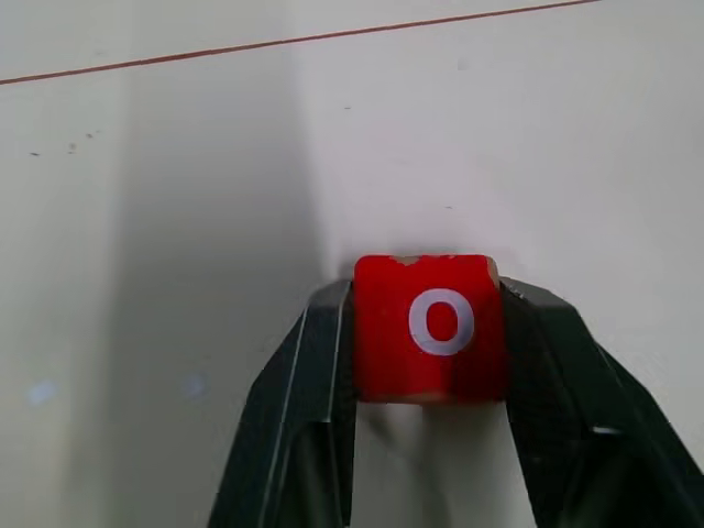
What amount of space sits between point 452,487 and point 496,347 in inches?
1.18

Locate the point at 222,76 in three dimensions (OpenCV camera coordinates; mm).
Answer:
(-40, -61, 140)

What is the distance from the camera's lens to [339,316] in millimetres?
78

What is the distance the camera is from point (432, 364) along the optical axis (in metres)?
0.090

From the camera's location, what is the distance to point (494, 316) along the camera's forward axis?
0.292 feet

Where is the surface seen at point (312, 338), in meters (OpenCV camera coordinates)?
(-0.006, 0.012, 0.072)

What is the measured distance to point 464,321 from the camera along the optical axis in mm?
90

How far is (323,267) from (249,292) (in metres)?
0.020

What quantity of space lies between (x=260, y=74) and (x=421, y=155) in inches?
2.37

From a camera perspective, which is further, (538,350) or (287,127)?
(287,127)

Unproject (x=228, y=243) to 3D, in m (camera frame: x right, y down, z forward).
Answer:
(-0.031, -0.005, 0.115)

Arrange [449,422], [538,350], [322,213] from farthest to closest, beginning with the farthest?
[322,213] > [449,422] > [538,350]

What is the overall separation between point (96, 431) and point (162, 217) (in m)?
0.055

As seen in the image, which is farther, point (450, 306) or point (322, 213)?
point (322, 213)

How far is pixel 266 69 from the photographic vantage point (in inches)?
5.57

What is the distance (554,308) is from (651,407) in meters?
0.020

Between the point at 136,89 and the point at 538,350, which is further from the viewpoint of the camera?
the point at 136,89

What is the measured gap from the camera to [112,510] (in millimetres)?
90

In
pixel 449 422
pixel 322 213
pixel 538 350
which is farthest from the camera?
pixel 322 213

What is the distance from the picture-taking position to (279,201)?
12.0cm

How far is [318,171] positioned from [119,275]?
60mm

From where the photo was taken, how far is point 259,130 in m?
0.131

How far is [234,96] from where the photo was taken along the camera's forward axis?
136 millimetres
